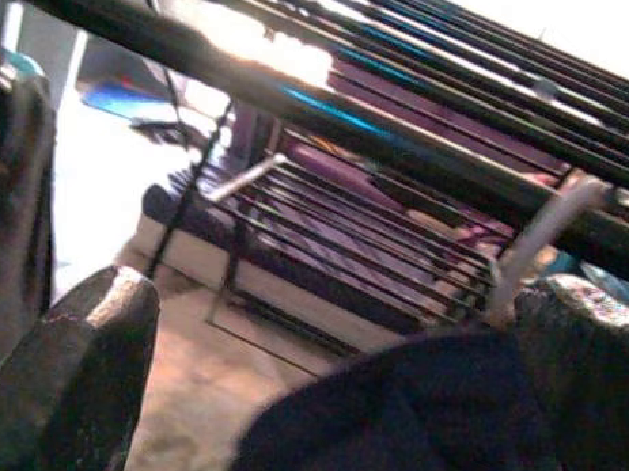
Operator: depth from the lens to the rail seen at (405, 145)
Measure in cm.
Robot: 22.4 cm.
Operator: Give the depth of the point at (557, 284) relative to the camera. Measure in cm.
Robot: Roughly 9.5 cm from the viewpoint.
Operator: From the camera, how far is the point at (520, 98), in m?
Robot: I'd estimate 0.324 m.
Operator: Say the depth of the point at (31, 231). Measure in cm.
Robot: 29.1 cm from the camera.
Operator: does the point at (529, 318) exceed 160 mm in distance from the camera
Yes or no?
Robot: No
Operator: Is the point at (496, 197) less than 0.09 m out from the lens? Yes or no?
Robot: No
